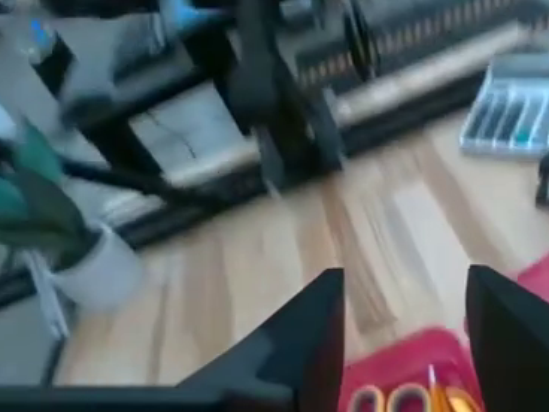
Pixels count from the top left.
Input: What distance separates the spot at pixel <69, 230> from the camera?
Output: Somewhere near 24.2 inches.
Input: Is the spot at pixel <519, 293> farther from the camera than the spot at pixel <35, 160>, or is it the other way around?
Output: That's the spot at pixel <35, 160>.
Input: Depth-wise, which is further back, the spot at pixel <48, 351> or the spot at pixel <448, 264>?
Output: The farther one is the spot at pixel <48, 351>.
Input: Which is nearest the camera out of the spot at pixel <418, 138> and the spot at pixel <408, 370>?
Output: The spot at pixel <408, 370> is closer.
